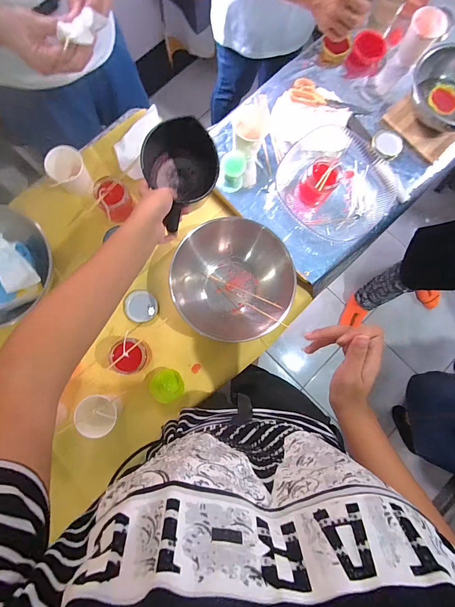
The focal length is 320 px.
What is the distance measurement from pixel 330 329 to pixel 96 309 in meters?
0.273

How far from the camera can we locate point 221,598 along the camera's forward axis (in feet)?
0.539

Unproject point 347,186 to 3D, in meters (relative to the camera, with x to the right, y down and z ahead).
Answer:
(0.269, -0.264, 0.715)

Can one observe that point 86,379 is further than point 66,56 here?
Yes

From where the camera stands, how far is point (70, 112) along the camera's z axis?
0.737 metres

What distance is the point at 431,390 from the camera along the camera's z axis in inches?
41.25

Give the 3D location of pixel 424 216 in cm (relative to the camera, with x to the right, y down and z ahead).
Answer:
(99.9, -43.9, 160.9)

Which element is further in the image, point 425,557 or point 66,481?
point 66,481

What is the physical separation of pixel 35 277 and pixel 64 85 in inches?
15.93

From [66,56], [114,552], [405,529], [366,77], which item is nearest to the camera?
[114,552]

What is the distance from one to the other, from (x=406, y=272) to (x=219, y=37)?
0.949 m

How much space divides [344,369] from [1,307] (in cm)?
62.2

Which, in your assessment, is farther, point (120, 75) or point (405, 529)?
point (120, 75)

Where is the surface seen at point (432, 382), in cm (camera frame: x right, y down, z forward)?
(66.8, 25.7, 103.7)

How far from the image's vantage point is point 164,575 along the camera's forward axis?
0.166m

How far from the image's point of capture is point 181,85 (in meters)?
1.367

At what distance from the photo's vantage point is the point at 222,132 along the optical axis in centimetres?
72.3

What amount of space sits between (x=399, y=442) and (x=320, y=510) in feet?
4.361

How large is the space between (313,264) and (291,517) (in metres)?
0.539

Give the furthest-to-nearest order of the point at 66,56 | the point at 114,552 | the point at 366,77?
the point at 366,77, the point at 66,56, the point at 114,552

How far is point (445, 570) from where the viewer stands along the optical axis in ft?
0.607

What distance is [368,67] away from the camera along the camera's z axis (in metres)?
0.748

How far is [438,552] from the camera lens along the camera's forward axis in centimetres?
19.8
